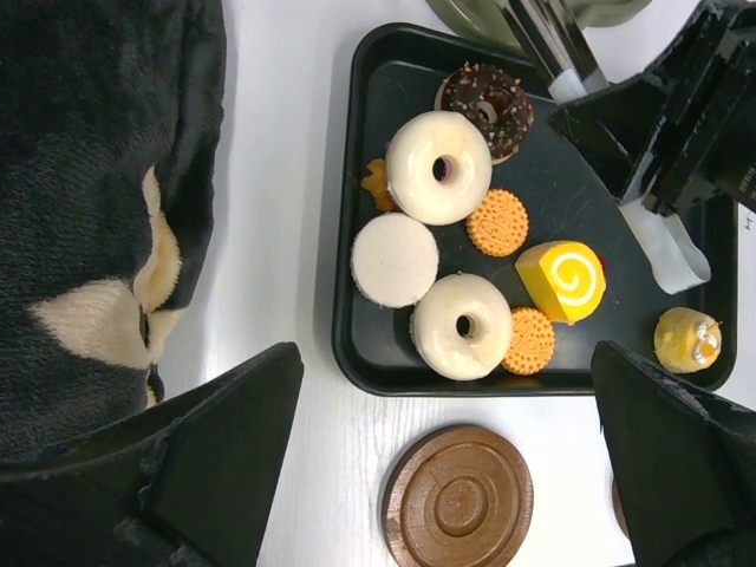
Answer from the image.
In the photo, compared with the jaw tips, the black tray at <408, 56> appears higher.
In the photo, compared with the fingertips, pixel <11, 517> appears lower.
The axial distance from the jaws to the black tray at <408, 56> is 26.3 cm.
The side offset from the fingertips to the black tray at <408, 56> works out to 2.7 cm to the left.
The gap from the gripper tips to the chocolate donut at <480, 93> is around 24.5 cm.
